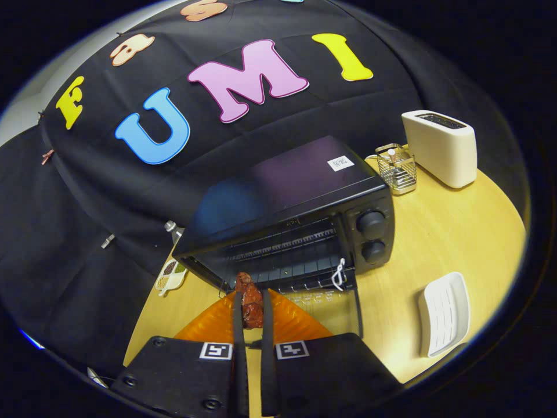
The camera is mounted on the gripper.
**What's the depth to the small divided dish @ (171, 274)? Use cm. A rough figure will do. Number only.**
51

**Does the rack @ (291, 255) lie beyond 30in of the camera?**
No.

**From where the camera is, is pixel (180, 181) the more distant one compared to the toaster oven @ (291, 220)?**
Yes.

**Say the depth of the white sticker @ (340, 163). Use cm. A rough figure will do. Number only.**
25

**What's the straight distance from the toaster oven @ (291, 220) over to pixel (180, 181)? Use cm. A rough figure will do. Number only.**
66

